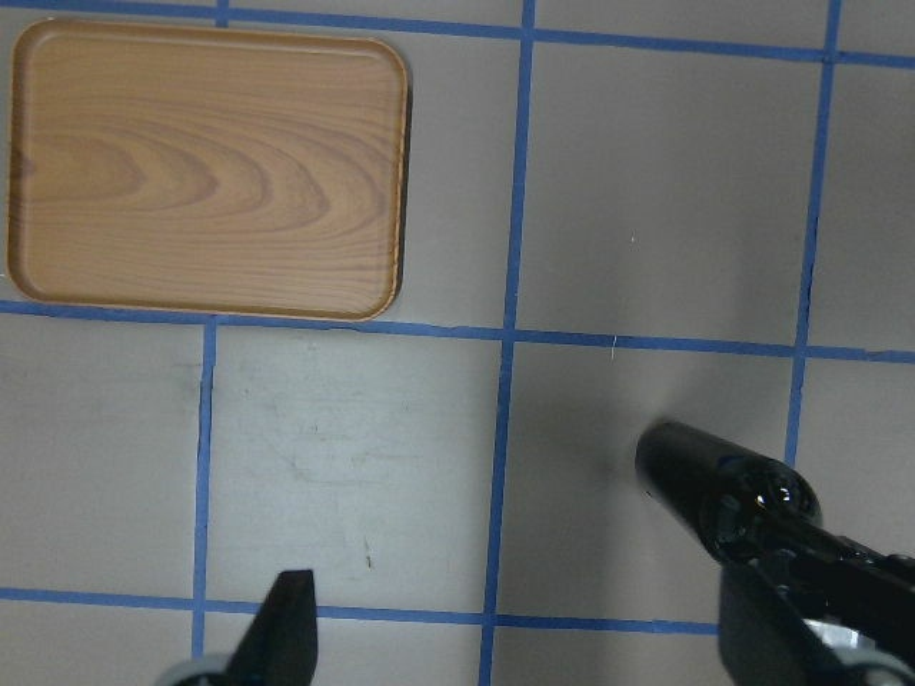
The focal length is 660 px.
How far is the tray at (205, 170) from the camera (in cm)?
52.4
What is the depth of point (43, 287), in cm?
53.0
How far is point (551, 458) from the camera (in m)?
0.549
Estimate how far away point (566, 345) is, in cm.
54.3
